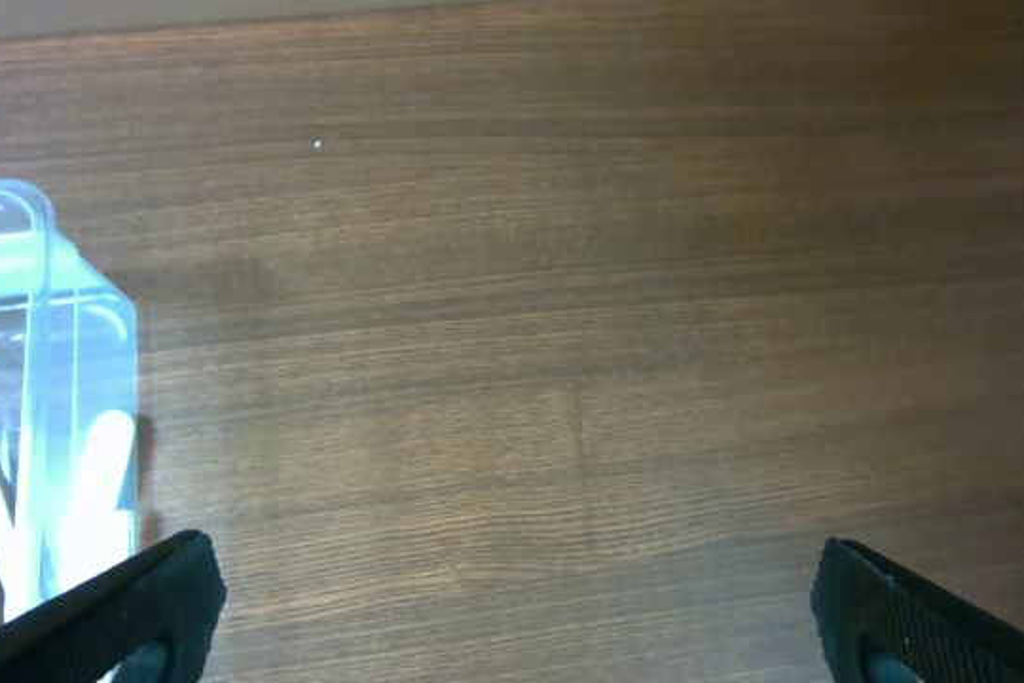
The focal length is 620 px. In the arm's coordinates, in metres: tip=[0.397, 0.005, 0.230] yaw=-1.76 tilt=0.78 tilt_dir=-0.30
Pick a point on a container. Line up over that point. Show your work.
Container: pixel (48, 306)
Where the gripper would land: (466, 560)
Gap right in the image ≈ -0.178 m
Gap up in the image ≈ 0.096 m
Image right, in the arm's axes = (cos(yaw), sin(yaw)) = (cos(-1.76), sin(-1.76)) = (-0.188, -0.982)
Image up, in the arm's axes = (-sin(yaw), cos(yaw)) = (0.982, -0.188)
Move = gap right × image right + gap up × image up = -0.178 × (-0.188, -0.982) + 0.096 × (0.982, -0.188) = (0.128, 0.157) m
Goal = tip + move = (0.397, 0.005) + (0.128, 0.157) = (0.525, 0.162) m
Length of the move = √(0.128² + 0.157²) = 0.203 m
Lined up before moving (within 0.02 m)? 0.203 ≥ 0.02, so no
